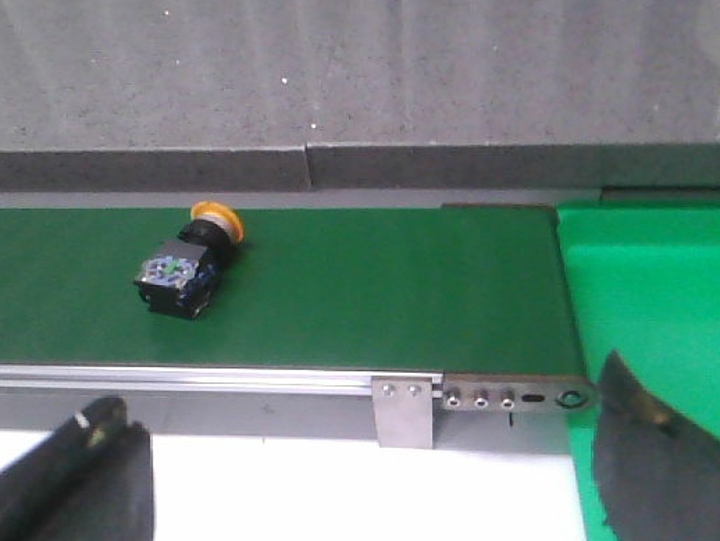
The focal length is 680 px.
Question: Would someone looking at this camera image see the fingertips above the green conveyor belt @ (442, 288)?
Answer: no

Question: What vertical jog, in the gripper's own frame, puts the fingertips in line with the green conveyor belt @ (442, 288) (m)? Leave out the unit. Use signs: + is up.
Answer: -0.099

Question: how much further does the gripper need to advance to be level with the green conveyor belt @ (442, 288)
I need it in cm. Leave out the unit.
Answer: 29.2

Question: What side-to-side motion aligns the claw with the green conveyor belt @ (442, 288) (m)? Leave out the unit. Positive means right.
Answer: 0.051

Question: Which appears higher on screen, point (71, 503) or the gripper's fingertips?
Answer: the gripper's fingertips

